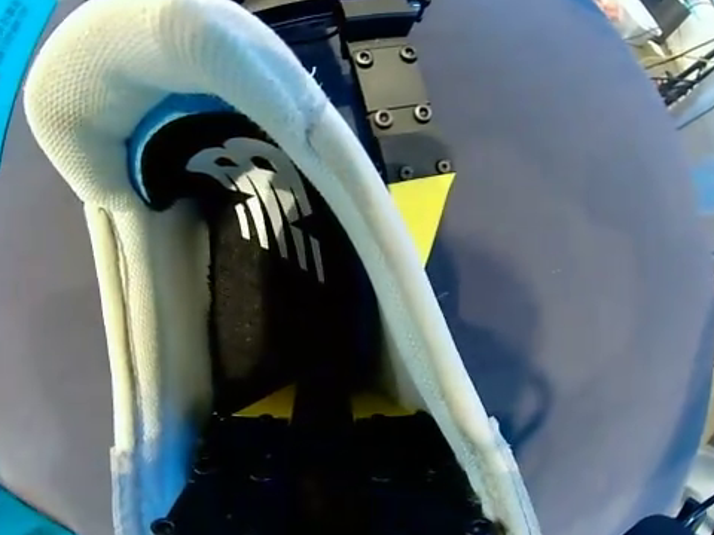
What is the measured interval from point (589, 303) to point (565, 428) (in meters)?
0.069

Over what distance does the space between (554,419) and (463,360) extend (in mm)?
70

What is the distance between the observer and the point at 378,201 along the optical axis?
5.2 cm

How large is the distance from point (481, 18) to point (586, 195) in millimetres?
130

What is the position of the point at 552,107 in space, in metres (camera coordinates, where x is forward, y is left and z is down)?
(0.141, -0.118, -0.092)

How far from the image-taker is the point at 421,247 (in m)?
0.087

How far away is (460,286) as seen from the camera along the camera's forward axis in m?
0.136

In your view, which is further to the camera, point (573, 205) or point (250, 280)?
point (573, 205)

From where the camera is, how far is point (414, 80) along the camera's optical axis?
79 mm

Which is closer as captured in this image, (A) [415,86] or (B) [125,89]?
(B) [125,89]

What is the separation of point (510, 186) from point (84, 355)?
26.7 cm

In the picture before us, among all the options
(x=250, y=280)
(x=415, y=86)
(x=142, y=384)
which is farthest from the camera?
(x=250, y=280)

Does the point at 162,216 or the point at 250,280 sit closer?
the point at 162,216

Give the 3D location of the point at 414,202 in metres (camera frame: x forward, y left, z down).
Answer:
(0.082, -0.015, -0.017)

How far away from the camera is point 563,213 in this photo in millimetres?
137

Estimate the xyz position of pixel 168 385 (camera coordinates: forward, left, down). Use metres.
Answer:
(0.068, 0.049, 0.032)

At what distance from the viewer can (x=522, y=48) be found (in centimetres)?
14.4

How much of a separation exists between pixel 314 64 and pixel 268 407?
0.161 metres

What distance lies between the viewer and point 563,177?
5.44 inches

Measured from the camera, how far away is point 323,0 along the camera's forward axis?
0.212 feet

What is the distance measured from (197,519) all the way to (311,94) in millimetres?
83

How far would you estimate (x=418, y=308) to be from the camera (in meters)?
0.057

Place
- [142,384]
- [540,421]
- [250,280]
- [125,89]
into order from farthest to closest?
[540,421] > [250,280] > [142,384] > [125,89]
